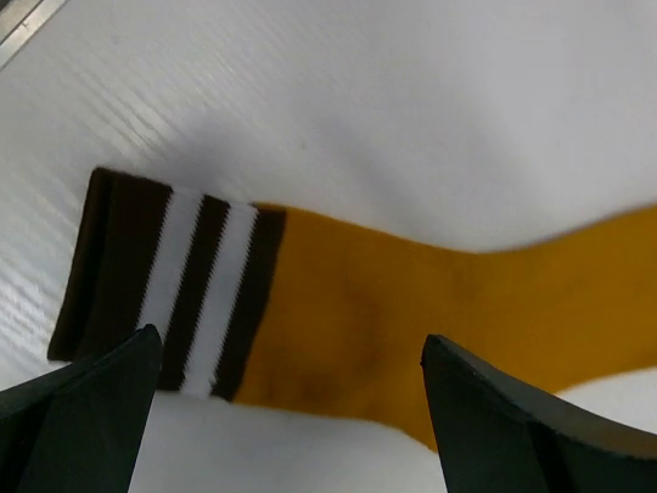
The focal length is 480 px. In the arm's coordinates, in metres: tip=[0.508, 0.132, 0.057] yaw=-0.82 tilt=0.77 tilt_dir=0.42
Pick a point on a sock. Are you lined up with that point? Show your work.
Sock: at (291, 308)
Where the gripper would land, going straight down: (268, 319)
Offset right in the picture ≈ 0.009 m
Offset up in the picture ≈ 0.004 m
Picture right, in the arm's axes = (cos(yaw), sin(yaw)) = (cos(-0.82), sin(-0.82)) = (0.682, -0.731)
Picture up, in the arm's axes = (-sin(yaw), cos(yaw)) = (0.731, 0.682)
Move = offset right · picture right + offset up · picture up = 0.009 · (0.682, -0.731) + 0.004 · (0.731, 0.682) = (0.009, -0.004) m
Target = tip + move = (0.508, 0.132) + (0.009, -0.004) = (0.517, 0.128) m
Distance to move = √(0.009² + (-0.004)²) = 0.010 m
Lined up (within 0.02 m)? 0.010 < 0.02, so yes
